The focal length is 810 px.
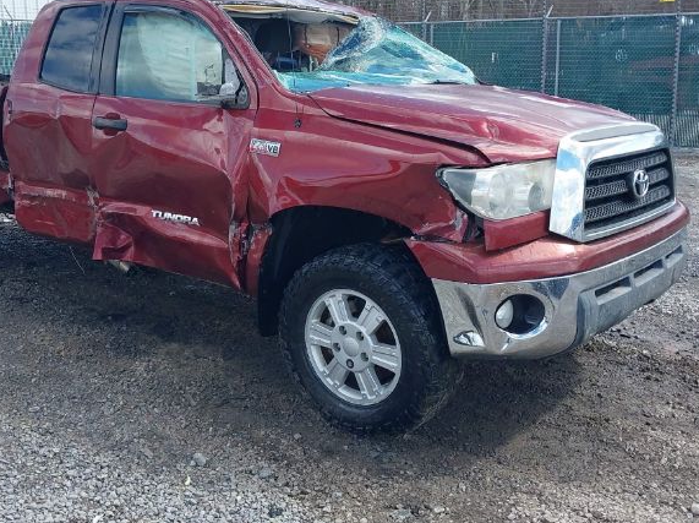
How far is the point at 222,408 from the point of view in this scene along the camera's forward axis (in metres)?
4.03

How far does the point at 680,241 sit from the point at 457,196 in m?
1.55

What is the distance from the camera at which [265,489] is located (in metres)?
3.34

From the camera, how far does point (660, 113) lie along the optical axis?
1388 cm

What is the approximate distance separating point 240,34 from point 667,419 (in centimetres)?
280

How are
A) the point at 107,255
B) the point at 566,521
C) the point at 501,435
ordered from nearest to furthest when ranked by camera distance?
the point at 566,521 → the point at 501,435 → the point at 107,255

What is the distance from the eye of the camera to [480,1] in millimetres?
29234

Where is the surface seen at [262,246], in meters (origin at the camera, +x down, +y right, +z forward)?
(-0.07, -0.43, 3.94)

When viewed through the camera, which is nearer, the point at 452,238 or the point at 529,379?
the point at 452,238

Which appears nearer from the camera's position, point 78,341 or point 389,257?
point 389,257

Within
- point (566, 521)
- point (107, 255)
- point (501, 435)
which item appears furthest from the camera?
point (107, 255)

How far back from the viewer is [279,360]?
183 inches

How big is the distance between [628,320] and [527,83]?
1045cm

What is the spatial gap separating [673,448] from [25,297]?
14.0 feet

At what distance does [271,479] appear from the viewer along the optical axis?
11.2 ft

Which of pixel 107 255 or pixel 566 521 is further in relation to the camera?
pixel 107 255

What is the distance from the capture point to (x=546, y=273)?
3296 millimetres

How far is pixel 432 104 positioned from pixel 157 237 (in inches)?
68.0

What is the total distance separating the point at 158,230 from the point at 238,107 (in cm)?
91

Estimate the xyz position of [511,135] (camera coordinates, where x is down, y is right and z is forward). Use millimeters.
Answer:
(-532, 677, 3425)

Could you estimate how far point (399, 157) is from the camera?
134 inches

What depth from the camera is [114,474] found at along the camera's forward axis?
3.40m

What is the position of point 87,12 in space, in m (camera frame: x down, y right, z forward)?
(-1.54, -1.62, 4.83)
